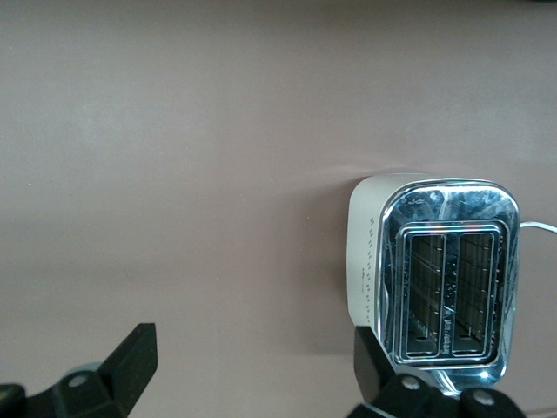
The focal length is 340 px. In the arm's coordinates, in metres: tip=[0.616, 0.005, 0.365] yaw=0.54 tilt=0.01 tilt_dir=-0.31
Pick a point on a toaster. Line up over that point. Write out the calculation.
Toaster: at (432, 246)
Spot straight below the gripper: (270, 220)
Offset right in the image: about 0.182 m
Offset up in the image: about -0.006 m
Image right, in the arm's axes = (cos(yaw), sin(yaw)) = (cos(0.54), sin(0.54)) = (0.858, 0.514)
Image up, in the arm's axes = (-sin(yaw), cos(yaw)) = (-0.514, 0.858)
Move = offset right * image right + offset up * image up = 0.182 * (0.858, 0.514) + (-0.006) * (-0.514, 0.858) = (0.159, 0.088) m
New position = tip + move = (0.616, 0.005) + (0.159, 0.088) = (0.775, 0.093) m
Length of the move = sqrt(0.159^2 + 0.088^2) = 0.182 m
Lined up already (within 0.02 m)? 0.182 >= 0.02, so no
